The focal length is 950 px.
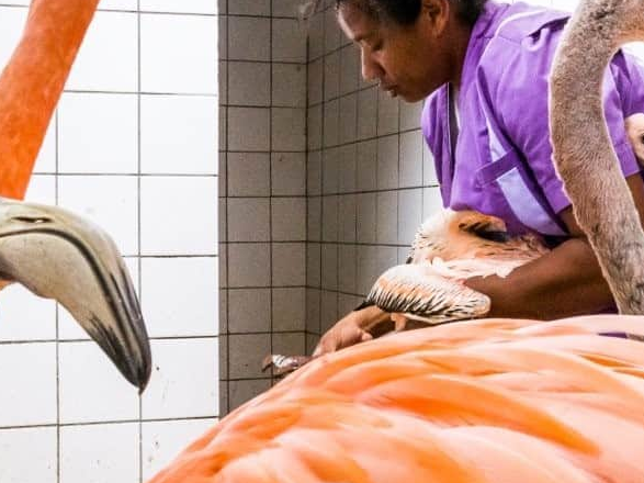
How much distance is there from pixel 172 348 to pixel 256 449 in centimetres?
141

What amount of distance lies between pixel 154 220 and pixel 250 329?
224cm

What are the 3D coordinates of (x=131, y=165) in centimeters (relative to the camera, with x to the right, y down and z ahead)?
(-42, -17, 209)

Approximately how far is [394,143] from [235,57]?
48.4 inches

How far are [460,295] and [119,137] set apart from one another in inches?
44.3

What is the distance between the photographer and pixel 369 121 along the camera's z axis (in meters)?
3.53

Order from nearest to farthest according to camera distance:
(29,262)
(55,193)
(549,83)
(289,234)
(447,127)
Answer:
(29,262) → (549,83) → (447,127) → (55,193) → (289,234)

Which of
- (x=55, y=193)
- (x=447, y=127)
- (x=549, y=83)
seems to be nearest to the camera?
(x=549, y=83)

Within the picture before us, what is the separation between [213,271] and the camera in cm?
216

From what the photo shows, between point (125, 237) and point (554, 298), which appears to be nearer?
point (554, 298)

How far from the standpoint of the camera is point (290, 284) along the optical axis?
432cm

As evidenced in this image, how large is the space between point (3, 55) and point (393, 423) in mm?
1572

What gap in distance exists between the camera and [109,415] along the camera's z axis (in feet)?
6.87

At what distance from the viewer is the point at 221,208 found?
13.8ft

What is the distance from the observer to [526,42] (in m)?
1.40

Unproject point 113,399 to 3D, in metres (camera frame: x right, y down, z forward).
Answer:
(-0.46, 0.35, 2.09)

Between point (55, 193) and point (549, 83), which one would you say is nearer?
point (549, 83)

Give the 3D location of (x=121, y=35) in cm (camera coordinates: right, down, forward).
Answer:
(-44, -45, 208)

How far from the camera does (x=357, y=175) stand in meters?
3.64

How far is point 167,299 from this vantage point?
2.13 metres

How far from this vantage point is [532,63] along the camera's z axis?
1.37 m

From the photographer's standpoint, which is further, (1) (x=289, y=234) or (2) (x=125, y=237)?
(1) (x=289, y=234)

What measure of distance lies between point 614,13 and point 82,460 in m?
1.50
